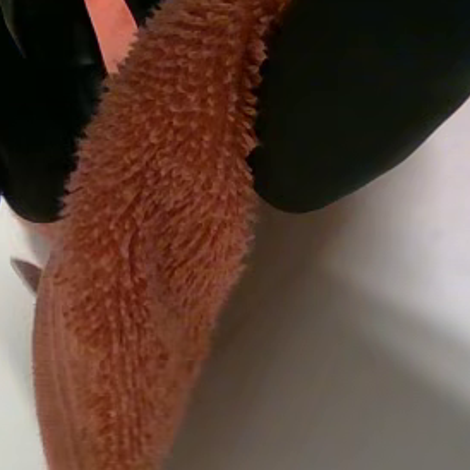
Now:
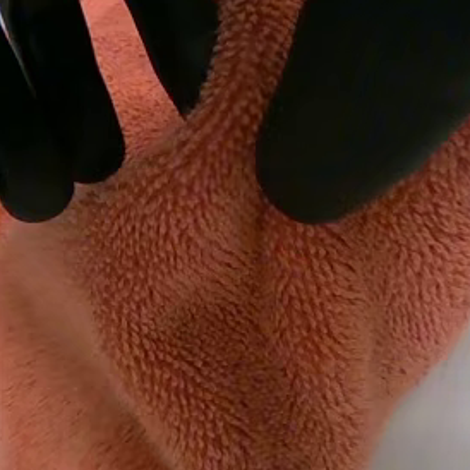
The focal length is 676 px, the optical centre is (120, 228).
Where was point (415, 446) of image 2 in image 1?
[378, 223]
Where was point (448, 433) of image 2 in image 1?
[409, 218]
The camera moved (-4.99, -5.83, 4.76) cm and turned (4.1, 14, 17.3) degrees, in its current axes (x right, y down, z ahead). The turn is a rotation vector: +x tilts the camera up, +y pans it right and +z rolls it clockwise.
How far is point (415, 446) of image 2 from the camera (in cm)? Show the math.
In image 1: (378, 223)
Lens distortion: small
Without the rotation = (378, 223) rotated by (-4.1, -14, -17.3) degrees = (199, 222)
Shift in y = 222 − 446 = -224 px
Pixels from centre = 222 − 228 = -6 px
Depth = (focal length × move down − pixels from centre × move ahead) ÷ shift = (676 × (-5.83) − (-6) × 4.76) ÷ (-224) = (-3941.08 − (-28.56)) ÷ (-224) = -3912.52 ÷ (-224) = 17.5 cm
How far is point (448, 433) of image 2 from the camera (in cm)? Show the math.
In image 1: (409, 218)
Lens distortion: small
Without the rotation = (409, 218) rotated by (-4.1, -14, -17.3) degrees = (223, 209)
Shift in x = 223 − 448 = -225 px
Pixels from centre = 223 − 120 = 103 px
Depth = (focal length × move right − pixels from centre × move ahead) ÷ shift = (676 × (-4.99) − 103 × 4.76) ÷ (-225) = (-3373.24 − 490.28) ÷ (-225) = -3863.52 ÷ (-225) = 17.2 cm
